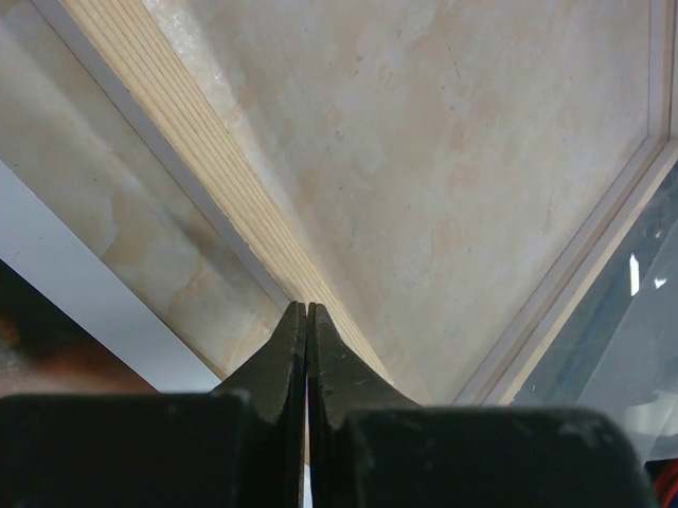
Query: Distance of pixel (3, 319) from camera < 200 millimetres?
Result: Yes
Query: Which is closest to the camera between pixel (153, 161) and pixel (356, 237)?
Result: Pixel (153, 161)
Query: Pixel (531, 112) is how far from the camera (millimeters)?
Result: 253 millimetres
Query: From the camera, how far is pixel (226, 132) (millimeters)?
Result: 123 millimetres
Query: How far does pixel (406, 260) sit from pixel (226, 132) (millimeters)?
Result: 119 millimetres
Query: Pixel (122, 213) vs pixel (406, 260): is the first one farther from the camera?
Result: No
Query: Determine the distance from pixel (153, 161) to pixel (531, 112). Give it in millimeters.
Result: 207 millimetres
